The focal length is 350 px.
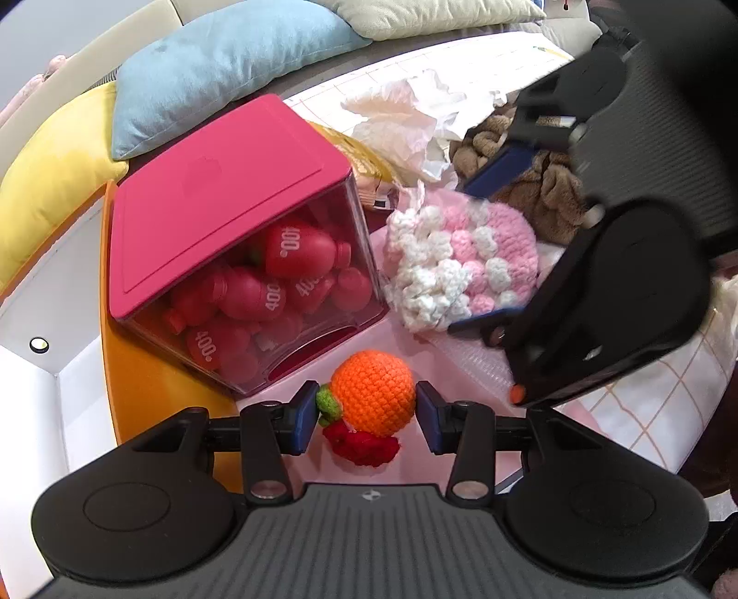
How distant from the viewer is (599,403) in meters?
0.17

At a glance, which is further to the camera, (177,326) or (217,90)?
(217,90)

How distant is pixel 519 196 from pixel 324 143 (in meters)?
0.13

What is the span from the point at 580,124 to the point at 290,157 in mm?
123

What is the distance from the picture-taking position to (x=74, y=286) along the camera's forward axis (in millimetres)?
209

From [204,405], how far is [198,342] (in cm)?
3.5

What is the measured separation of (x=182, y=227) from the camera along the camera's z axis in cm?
12.7

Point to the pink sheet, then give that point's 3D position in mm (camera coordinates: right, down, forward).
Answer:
(406, 461), at (20, 86, 177)

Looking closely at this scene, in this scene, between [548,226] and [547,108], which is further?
[548,226]

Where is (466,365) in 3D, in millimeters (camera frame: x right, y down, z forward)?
(57, 34, 197)

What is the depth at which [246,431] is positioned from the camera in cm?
8.4

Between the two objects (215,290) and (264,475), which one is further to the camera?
(215,290)

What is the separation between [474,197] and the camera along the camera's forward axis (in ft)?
0.61

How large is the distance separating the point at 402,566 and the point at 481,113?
25.9cm

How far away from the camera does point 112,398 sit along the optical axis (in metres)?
0.09

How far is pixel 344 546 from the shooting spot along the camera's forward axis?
45mm

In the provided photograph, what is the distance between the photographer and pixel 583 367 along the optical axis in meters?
0.09

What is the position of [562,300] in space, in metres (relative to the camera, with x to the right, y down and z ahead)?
(0.068, -0.003, 0.107)
